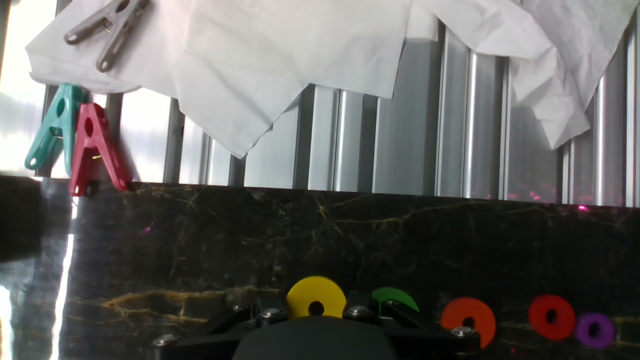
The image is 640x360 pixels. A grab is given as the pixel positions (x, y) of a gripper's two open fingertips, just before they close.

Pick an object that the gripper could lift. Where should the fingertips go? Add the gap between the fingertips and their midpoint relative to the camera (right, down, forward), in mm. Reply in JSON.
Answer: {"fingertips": [[24, 132], [143, 191]], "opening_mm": 83, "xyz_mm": [-146, -8, 275]}

